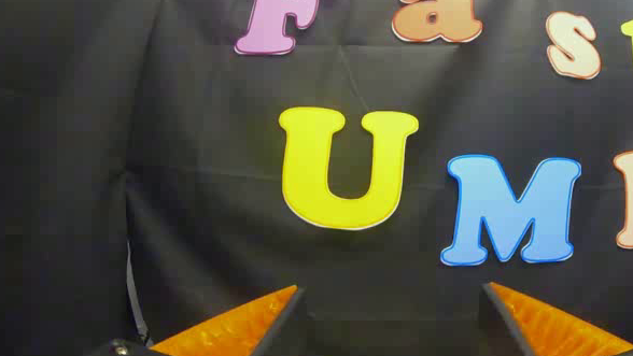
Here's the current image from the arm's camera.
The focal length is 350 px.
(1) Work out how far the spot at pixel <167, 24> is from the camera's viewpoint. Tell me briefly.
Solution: Its depth is about 91.2 centimetres.
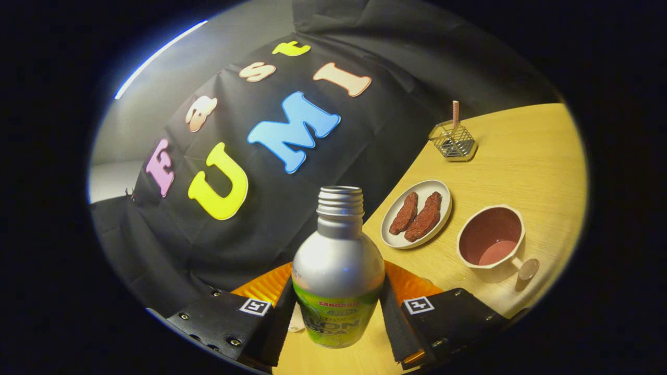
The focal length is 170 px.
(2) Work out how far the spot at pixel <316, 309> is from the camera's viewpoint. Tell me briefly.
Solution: Its depth is about 8.8 centimetres.
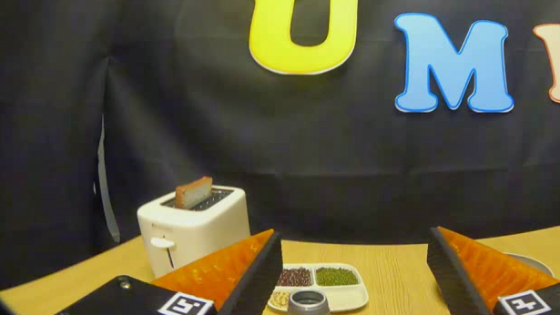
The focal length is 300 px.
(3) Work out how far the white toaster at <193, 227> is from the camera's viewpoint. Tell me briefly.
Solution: Its depth is about 37.5 centimetres.
